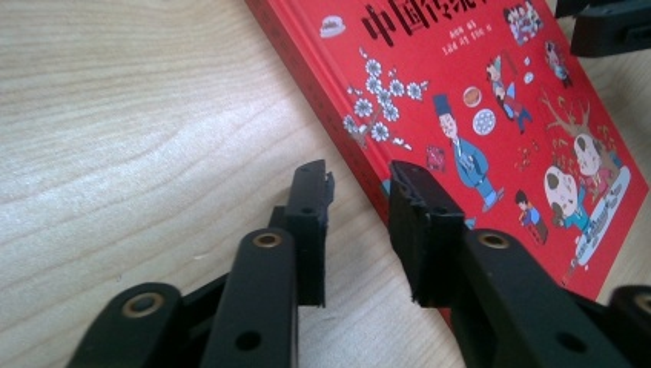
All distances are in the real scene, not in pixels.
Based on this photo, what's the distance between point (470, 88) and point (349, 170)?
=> 2.8 in
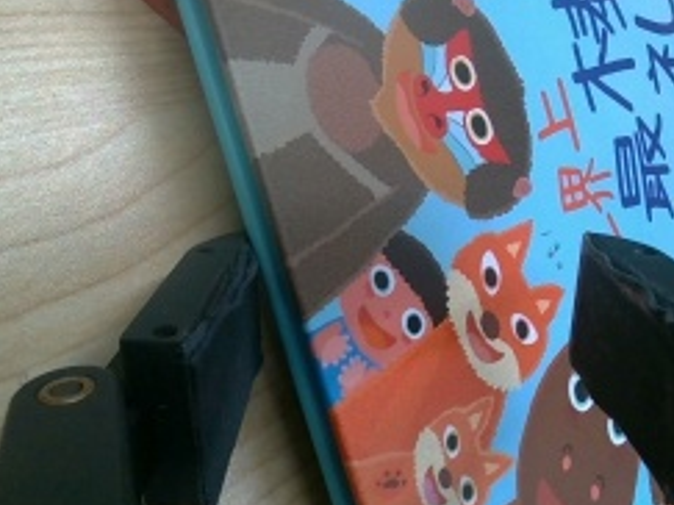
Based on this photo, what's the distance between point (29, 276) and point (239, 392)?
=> 1.5 in
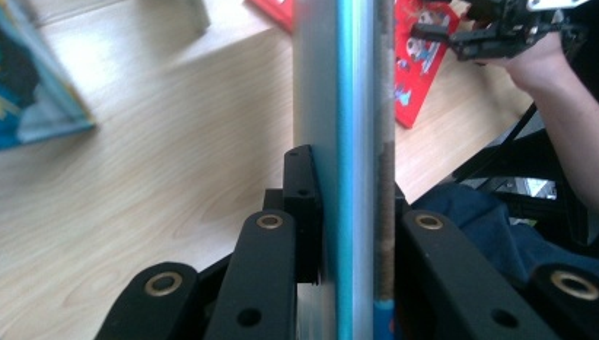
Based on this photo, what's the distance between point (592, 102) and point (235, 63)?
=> 16.9 in
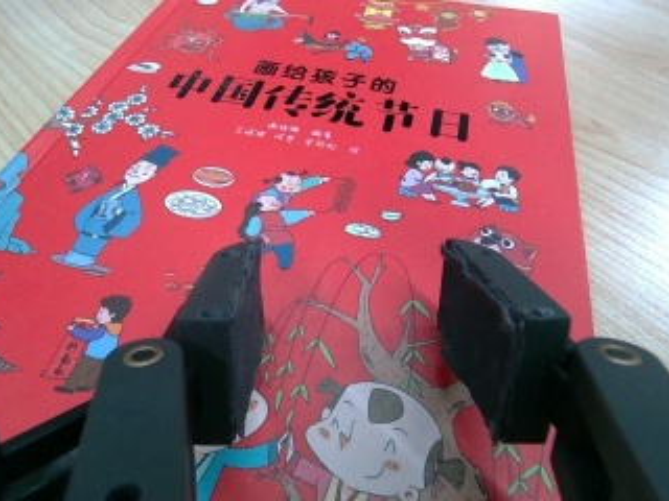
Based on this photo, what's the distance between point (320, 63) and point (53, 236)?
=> 4.5 in
